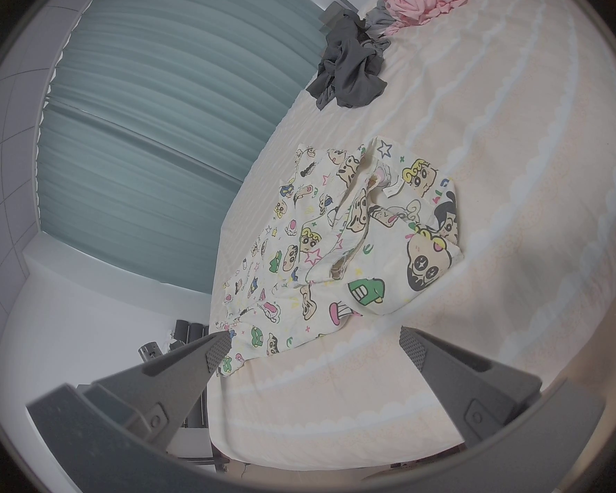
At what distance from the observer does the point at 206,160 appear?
1.326 metres

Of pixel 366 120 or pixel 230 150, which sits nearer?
pixel 366 120

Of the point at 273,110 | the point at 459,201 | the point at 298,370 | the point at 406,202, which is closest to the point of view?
the point at 459,201

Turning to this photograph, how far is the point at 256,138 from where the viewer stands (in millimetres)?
1347

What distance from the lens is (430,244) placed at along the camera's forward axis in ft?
0.386

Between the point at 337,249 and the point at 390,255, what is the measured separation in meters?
0.070

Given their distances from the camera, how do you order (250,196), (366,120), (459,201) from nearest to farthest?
(459,201)
(366,120)
(250,196)

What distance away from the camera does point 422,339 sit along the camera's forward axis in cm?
6.8

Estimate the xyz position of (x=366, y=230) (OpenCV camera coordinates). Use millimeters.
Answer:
(62, -17, 184)

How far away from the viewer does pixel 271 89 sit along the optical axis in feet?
3.691

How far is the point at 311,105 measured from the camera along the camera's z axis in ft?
1.980

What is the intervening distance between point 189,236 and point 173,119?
1.164 metres

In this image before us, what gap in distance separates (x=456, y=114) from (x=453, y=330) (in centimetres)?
22.9

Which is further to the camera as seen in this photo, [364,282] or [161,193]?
[161,193]

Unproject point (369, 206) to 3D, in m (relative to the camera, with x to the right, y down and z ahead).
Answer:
(0.070, -0.045, 0.194)

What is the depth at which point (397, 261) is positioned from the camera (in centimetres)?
13.7

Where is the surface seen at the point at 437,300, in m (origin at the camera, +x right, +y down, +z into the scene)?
(0.101, 0.043, 0.119)

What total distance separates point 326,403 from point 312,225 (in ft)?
0.792

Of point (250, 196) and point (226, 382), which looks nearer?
point (226, 382)

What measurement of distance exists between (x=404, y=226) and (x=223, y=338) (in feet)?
0.484

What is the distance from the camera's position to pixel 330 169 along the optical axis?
0.291 metres

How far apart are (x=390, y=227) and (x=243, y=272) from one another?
479 mm

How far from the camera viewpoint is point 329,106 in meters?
0.450
